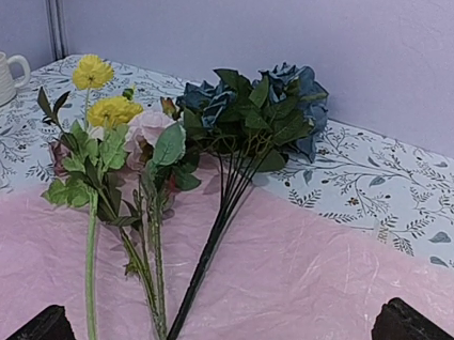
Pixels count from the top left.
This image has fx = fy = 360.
1. If I pad the canvas so the pink paper at x=297, y=287 ends up centred, which side needs the extra padding, left or right?
Right.
2. If the goal is to get the pink paper at x=297, y=287 farther from the photo's vertical midline, should I tap its left or right side?
Left.
